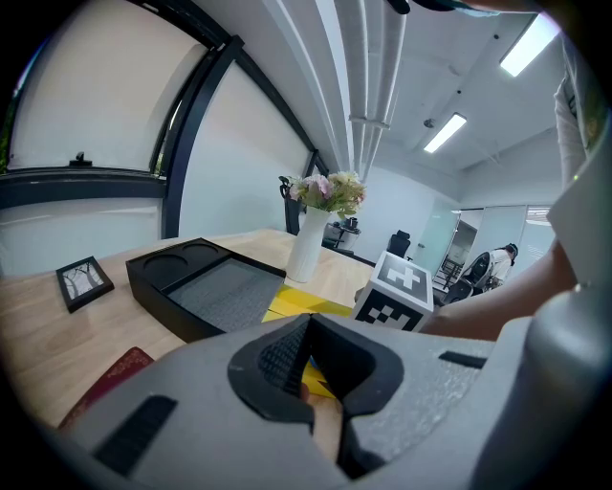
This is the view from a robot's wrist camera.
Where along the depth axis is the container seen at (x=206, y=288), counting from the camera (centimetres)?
21.1 cm.
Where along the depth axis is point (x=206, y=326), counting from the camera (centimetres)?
14.0 cm.
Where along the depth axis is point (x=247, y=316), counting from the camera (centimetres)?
19.5 cm.
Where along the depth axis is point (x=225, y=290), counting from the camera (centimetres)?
22.8 cm.
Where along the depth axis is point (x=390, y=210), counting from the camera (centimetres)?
330.3 cm.
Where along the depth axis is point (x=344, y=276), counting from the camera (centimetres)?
62.4 cm.
